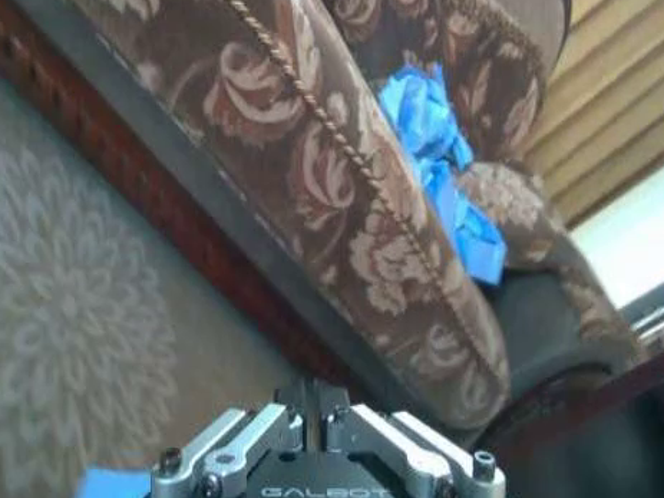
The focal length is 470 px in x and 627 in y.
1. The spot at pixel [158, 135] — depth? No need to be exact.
29 inches
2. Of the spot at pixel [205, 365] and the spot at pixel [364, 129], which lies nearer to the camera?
the spot at pixel [364, 129]
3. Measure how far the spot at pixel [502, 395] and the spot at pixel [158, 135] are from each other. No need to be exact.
37 inches
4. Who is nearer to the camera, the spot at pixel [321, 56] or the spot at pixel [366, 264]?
the spot at pixel [321, 56]
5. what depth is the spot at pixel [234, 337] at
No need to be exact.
41 inches
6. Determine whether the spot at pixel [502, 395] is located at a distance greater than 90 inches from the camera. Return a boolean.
false
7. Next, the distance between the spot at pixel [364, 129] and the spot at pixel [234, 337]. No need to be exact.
19 inches
